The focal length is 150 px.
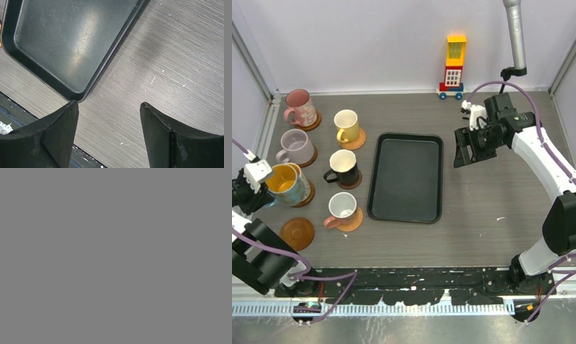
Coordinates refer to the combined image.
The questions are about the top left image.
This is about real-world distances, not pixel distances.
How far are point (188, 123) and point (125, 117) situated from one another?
0.123 metres

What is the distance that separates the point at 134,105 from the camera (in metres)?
0.310

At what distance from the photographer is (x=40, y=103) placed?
0.398 meters

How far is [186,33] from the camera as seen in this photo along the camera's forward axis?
9.41 inches

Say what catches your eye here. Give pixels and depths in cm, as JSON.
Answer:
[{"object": "smooth black rectangular tray", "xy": [70, 39], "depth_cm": 30.9}]

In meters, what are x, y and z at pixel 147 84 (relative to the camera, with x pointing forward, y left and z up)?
(0.286, -0.067, 0.000)

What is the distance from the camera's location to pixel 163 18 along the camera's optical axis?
0.797ft

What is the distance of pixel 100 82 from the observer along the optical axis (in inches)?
12.54

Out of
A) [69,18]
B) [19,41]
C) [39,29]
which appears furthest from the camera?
[19,41]

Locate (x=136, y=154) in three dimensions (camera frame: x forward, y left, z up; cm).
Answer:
(34.8, -5.7, -16.4)

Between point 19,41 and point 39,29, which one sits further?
point 19,41

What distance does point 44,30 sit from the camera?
322 millimetres

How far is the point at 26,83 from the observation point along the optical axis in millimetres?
391

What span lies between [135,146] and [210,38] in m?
0.258

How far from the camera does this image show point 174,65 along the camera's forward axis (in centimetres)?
26.0

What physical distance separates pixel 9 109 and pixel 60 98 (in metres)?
0.204

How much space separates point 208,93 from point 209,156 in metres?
0.245

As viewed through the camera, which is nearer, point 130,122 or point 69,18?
point 69,18
